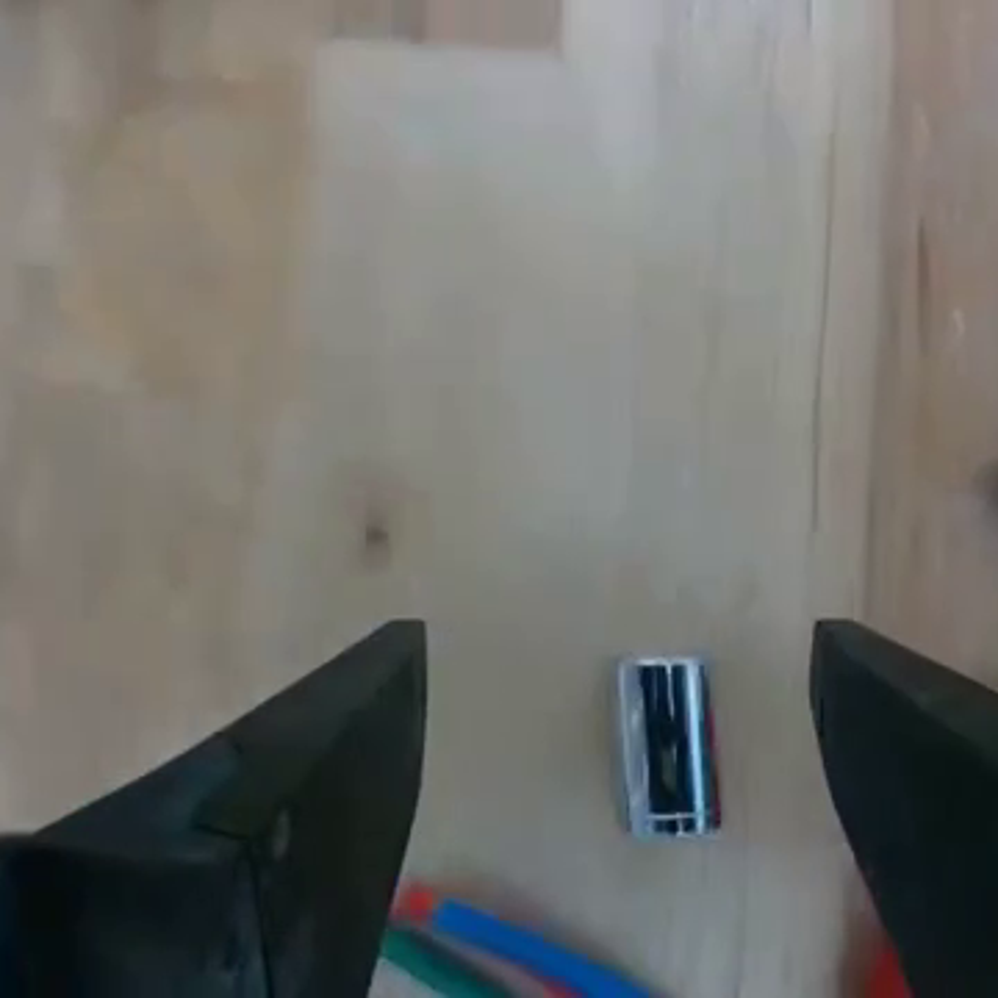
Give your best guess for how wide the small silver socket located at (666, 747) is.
1.5 centimeters
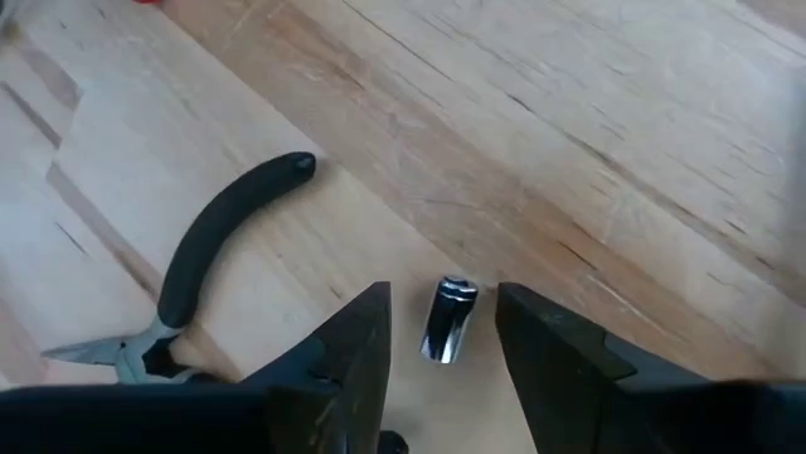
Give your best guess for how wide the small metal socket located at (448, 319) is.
1.0 centimeters
